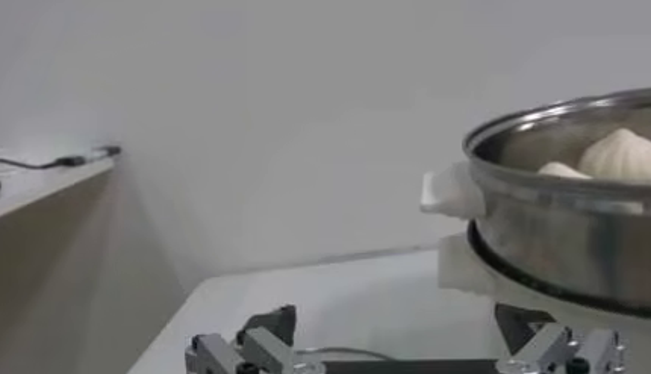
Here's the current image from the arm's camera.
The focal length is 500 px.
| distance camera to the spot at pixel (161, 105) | 0.72 m |
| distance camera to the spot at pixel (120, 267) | 0.80 m |
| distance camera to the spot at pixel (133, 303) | 0.82 m |
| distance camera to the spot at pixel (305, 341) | 0.56 m |
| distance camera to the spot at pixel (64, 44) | 0.72 m |
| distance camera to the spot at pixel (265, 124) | 0.71 m |
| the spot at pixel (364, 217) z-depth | 0.73 m |
